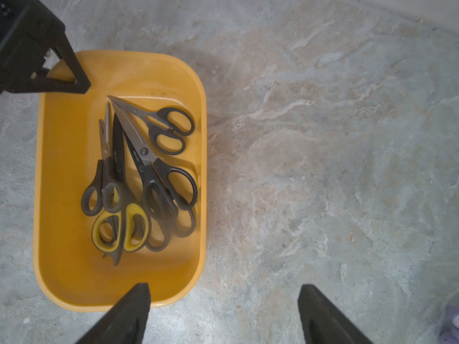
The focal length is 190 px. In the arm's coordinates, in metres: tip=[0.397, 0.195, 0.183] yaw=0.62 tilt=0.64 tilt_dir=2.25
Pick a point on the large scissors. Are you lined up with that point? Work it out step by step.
Large scissors: pixel (156, 130)
Spot straight below the gripper: (230, 246)
Offset right in the picture: about -0.101 m
Offset up in the picture: about 0.143 m
Picture right, in the arm's axes = (cos(yaw), sin(yaw)) = (cos(0.62), sin(0.62)) = (0.814, 0.581)
Picture up, in the arm's axes = (-sin(yaw), cos(yaw)) = (-0.581, 0.814)
Move = offset right * picture right + offset up * picture up = -0.101 * (0.814, 0.581) + 0.143 * (-0.581, 0.814) = (-0.165, 0.058) m
Target = tip + move = (0.397, 0.195) + (-0.165, 0.058) = (0.232, 0.253) m
Length of the move = sqrt((-0.165)^2 + 0.058^2) = 0.175 m
Lined up (within 0.02 m)? 0.175 >= 0.02, so no
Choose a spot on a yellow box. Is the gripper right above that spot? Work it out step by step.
Yellow box: pixel (79, 280)
Spot straight below the gripper: (230, 246)
Offset right in the picture: about -0.173 m
Offset up in the picture: about -0.032 m
Picture right, in the arm's axes = (cos(yaw), sin(yaw)) = (cos(0.62), sin(0.62)) = (0.814, 0.581)
Picture up, in the arm's axes = (-sin(yaw), cos(yaw)) = (-0.581, 0.814)
Move = offset right * picture right + offset up * picture up = -0.173 * (0.814, 0.581) + (-0.032) * (-0.581, 0.814) = (-0.122, -0.127) m
Target = tip + move = (0.397, 0.195) + (-0.122, -0.127) = (0.275, 0.068) m
Length of the move = sqrt((-0.122)^2 + (-0.127)^2) = 0.176 m
Lined up (within 0.02 m)? 0.176 >= 0.02, so no
